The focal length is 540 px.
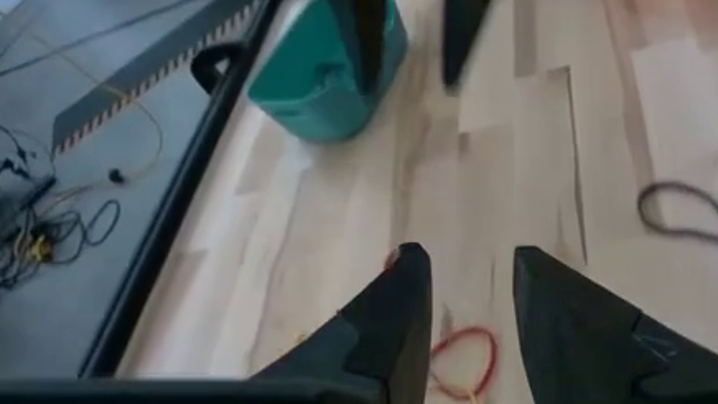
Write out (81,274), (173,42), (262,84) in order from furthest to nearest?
(173,42)
(81,274)
(262,84)

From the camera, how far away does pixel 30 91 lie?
3.961 metres

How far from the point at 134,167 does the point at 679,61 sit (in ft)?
8.310

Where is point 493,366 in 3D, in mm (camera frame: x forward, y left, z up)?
(286, -73, -89)

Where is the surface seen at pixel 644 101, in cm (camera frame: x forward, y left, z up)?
(32.9, -18.9, 6.6)

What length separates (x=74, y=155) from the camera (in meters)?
2.966

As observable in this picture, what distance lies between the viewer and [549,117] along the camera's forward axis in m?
0.363

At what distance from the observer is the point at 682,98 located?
0.316 m

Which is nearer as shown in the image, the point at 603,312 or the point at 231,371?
the point at 603,312

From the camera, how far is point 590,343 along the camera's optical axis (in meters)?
0.066

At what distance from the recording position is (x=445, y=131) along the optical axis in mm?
410

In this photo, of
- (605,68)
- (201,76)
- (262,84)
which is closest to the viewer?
(605,68)

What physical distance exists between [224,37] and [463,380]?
292.5cm

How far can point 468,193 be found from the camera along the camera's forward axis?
0.363 metres

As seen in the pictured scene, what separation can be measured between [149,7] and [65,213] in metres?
1.878

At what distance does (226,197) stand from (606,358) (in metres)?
0.470

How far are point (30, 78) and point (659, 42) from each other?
4676 mm

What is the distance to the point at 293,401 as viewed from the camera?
0.037 m

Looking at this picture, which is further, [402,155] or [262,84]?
[262,84]

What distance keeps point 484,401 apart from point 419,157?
0.624 feet

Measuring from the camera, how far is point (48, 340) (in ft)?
6.792

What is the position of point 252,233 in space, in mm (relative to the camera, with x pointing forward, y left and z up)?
(456, 86, -25)
